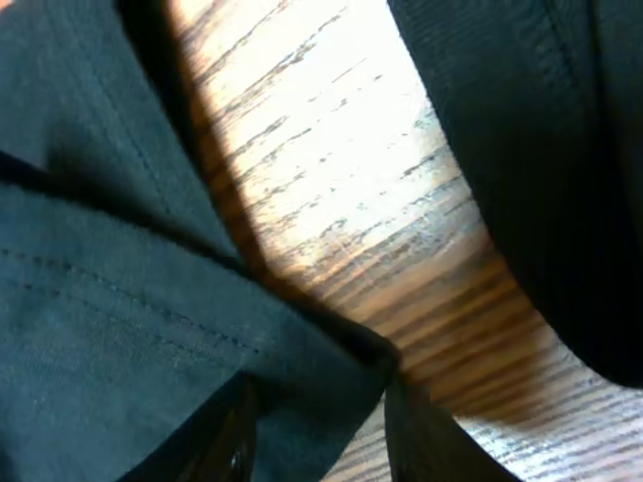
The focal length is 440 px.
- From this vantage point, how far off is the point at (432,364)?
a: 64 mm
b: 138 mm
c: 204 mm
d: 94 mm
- d
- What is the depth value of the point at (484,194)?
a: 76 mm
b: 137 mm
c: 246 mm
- a
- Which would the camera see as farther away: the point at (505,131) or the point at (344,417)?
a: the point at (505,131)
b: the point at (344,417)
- b
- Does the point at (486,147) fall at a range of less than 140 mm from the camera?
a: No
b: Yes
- b
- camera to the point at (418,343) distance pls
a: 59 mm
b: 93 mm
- b
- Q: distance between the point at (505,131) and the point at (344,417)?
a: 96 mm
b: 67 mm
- b
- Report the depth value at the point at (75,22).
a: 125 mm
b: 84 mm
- b
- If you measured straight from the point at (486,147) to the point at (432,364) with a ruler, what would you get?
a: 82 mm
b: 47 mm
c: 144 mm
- b
